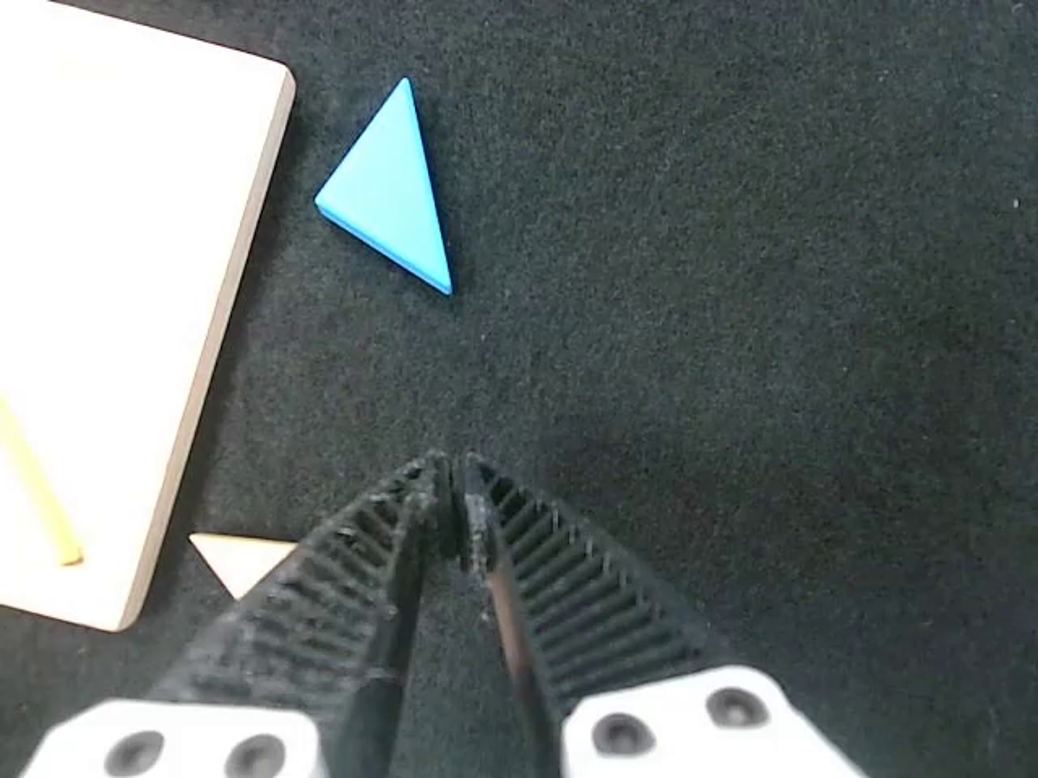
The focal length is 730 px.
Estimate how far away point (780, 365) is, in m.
0.164
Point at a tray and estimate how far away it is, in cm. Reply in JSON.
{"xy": [132, 323], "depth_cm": 15.1}
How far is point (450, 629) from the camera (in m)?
0.153
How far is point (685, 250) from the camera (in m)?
0.166
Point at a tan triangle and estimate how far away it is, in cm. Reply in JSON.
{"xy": [245, 559], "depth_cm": 14.7}
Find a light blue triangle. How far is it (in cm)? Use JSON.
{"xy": [391, 190], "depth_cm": 15.5}
